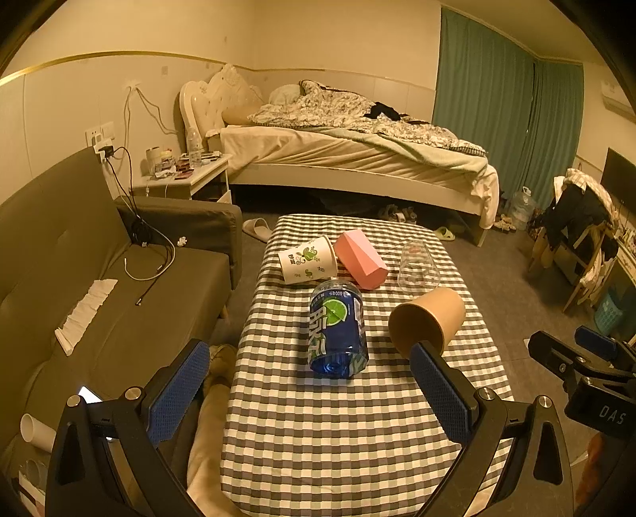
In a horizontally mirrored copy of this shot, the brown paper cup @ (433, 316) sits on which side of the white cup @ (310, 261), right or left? left
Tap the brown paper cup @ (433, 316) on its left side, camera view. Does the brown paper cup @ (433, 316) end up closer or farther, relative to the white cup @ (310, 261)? farther
